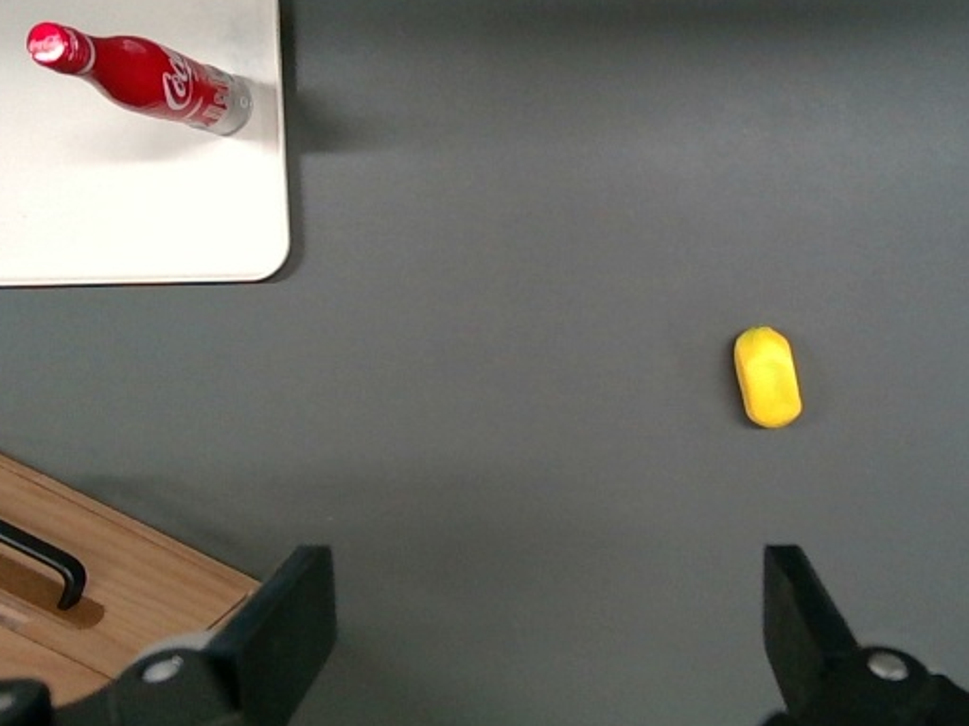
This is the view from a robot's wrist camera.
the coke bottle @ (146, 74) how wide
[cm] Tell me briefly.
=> That'd be about 4.9 cm.
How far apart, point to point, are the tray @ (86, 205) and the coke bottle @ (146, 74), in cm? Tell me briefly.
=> My estimate is 20.4 cm.
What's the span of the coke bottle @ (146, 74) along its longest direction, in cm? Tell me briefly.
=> About 17.4 cm.
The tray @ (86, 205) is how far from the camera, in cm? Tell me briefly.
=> Somewhere near 62.9 cm.
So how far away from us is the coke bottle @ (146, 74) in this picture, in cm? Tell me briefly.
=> That's 49.3 cm.
